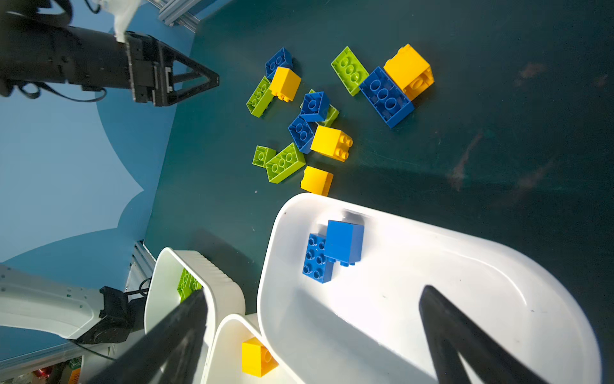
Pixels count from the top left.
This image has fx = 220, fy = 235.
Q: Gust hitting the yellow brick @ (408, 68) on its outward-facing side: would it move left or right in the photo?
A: left
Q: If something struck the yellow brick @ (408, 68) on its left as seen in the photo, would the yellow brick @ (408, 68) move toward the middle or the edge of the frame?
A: the edge
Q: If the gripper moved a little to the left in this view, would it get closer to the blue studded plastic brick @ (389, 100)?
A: no
